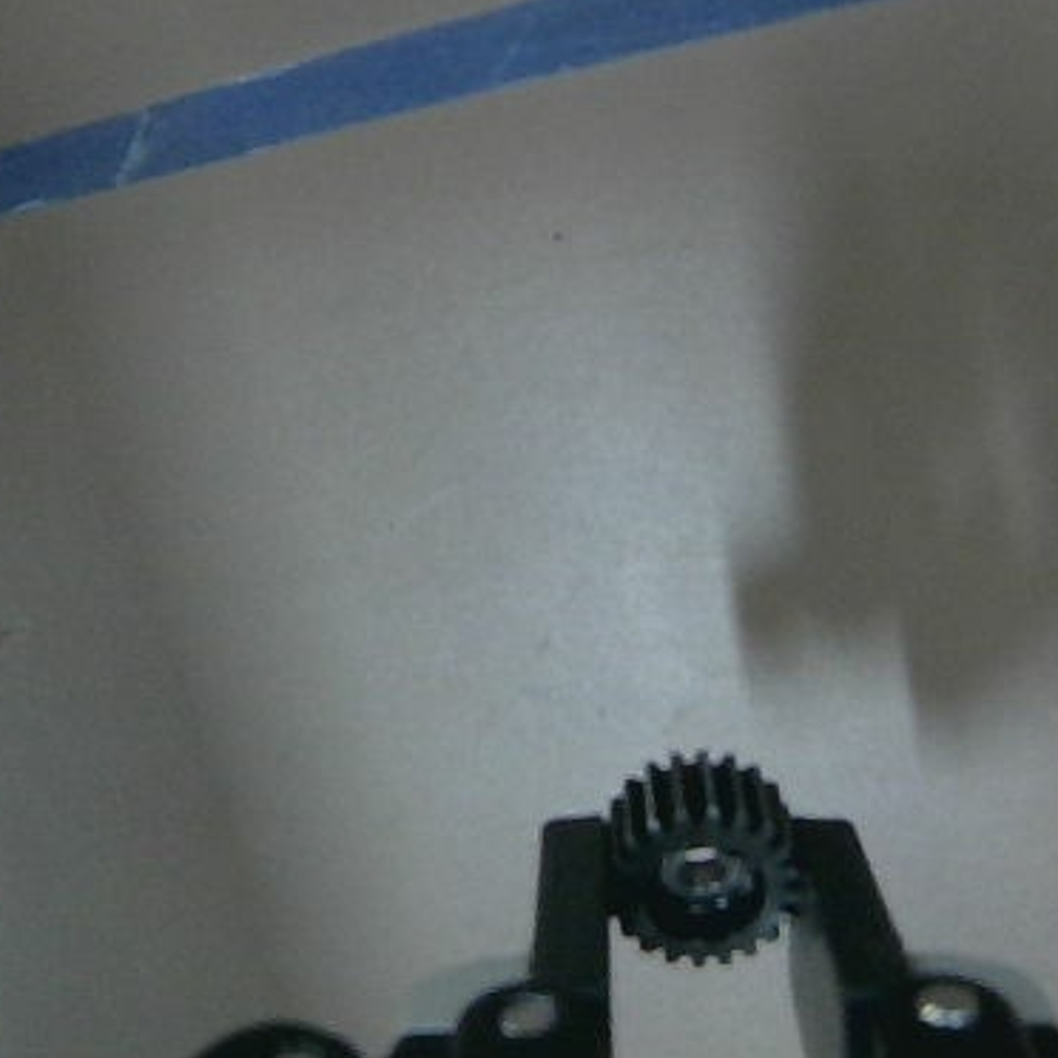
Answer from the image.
How much jaw opening does the small black toothed bearing gear at pixel (703, 868) require (centimetres)? The width across the small black toothed bearing gear at pixel (703, 868) works out to 2.0 cm.
How much distance separates the camera from the small black toothed bearing gear at pixel (703, 868) (centimetres)? Looking through the camera, the small black toothed bearing gear at pixel (703, 868) is about 14.6 cm away.
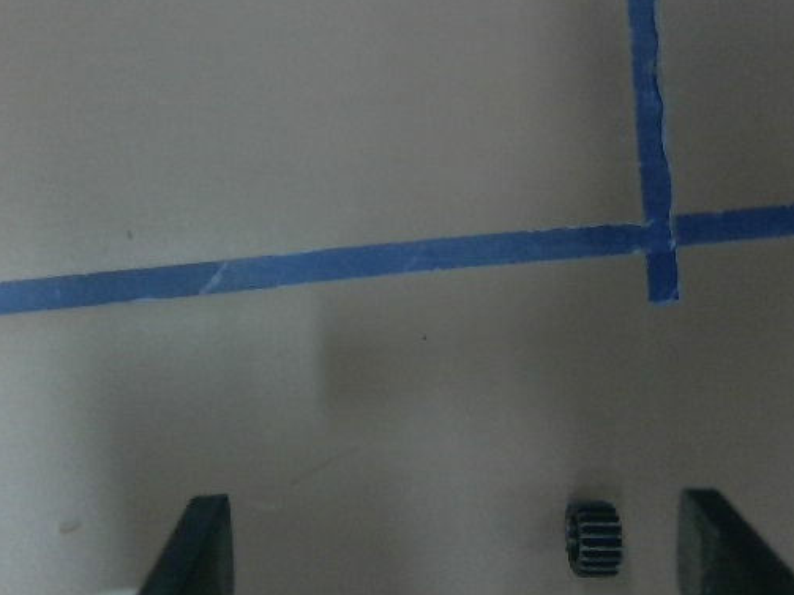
How much distance separates the camera from the small black toothed bearing gear at pixel (594, 527) (centimetres)? Looking through the camera, the small black toothed bearing gear at pixel (594, 527) is about 22.4 cm away.
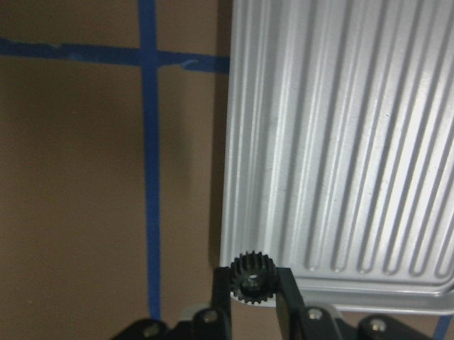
How much distance separates the camera from the small black toothed bearing gear at pixel (252, 270) (centimetres)? Looking through the camera, the small black toothed bearing gear at pixel (252, 270) is about 14.5 cm away.
